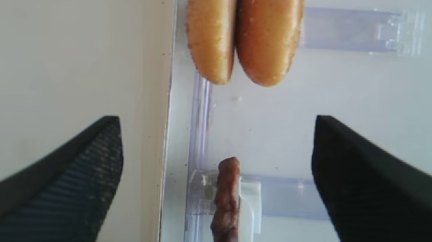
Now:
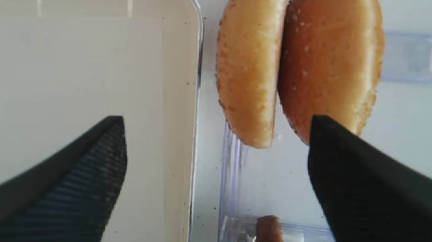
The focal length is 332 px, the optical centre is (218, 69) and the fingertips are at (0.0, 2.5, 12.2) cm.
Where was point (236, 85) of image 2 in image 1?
[200, 23]
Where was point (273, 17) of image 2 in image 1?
out of view
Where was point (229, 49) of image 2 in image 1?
out of view
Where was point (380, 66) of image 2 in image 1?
[302, 9]
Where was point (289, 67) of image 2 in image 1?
[242, 21]
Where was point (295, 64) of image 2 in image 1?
[245, 15]
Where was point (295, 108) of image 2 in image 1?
[246, 51]
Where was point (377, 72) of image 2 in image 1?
[301, 13]
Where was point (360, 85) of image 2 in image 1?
[289, 22]
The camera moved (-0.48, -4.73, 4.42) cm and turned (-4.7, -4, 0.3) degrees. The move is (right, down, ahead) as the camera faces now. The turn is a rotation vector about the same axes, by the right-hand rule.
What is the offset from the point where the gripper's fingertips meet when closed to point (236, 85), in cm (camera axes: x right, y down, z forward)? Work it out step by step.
In image 1: (200, 23)
Lens distortion: small
With the camera's turn undone = (200, 23) rotated by (4.7, 4, -0.3) degrees = (223, -5)
Disparity in y = -5 - 85 = -90 px
Pixels from centre = -5 - 69 = -74 px
Depth = (focal length * move down - pixels from centre * move ahead) / disparity = (332 * (-4.73) - (-74) * 4.42) / (-90) = (-1570.36 - (-327.08)) / (-90) = -1243.28 / (-90) = 13.8 cm
Right of the camera = (x - centre x) * depth / focal length = (236 - 218) * 13.8 / 332 = 0.7 cm
Down from the camera = (y - centre y) * depth / focal length = (85 - 69) * 13.8 / 332 = 0.7 cm
Offset = (right, down, depth) - fingertips = (0.7, 0.7, 13.8) - (0.0, 2.5, 12.2) = (0.7, -1.8, 1.6) cm
If I closed now, would that point be between the fingertips? no
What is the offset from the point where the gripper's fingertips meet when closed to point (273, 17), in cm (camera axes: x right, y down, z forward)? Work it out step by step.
In image 1: out of view, so can't triangulate
Depth by eye: about 13.0 cm
Right of the camera = (x - centre x) * depth / focal length = (273 - 218) * 13.0 / 332 = 2.2 cm
Down from the camera = (y - centre y) * depth / focal length = (17 - 69) * 13.0 / 332 = -2.0 cm
Offset = (right, down, depth) - fingertips = (2.2, -2.0, 13.0) - (0.0, 2.5, 12.2) = (2.2, -4.5, 0.8) cm
If I closed now, would that point be between the fingertips? no
